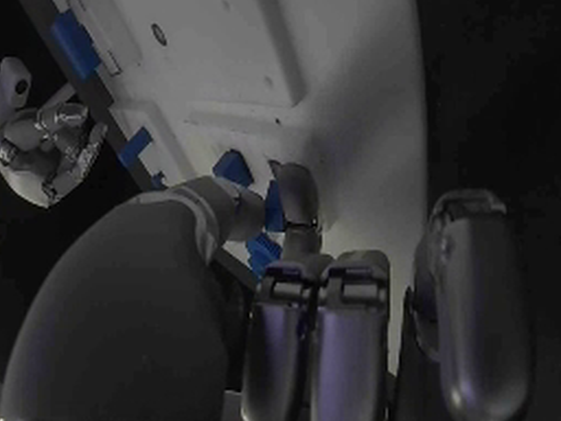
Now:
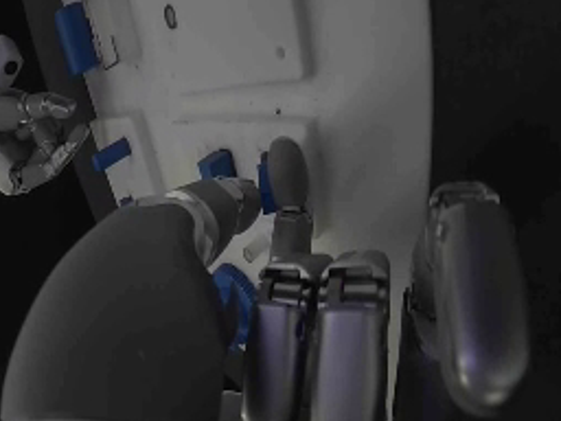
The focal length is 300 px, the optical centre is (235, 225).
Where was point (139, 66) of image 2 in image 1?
[142, 66]
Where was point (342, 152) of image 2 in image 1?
[342, 161]
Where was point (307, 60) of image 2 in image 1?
[296, 87]
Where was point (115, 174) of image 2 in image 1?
[146, 157]
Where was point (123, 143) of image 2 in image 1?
[144, 132]
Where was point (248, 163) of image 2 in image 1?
[258, 165]
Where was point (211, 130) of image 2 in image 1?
[219, 133]
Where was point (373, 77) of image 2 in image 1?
[363, 102]
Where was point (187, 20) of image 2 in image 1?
[175, 40]
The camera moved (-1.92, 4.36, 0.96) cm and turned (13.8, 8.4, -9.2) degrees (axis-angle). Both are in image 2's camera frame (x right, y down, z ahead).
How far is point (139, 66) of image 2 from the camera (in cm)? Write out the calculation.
Same point in image 1: (142, 66)
Lens distortion: too large to triangulate
Depth ≈ 23.6 cm
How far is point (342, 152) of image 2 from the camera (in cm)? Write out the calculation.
Same point in image 1: (342, 161)
Lens distortion: too large to triangulate
Depth ≈ 13.4 cm
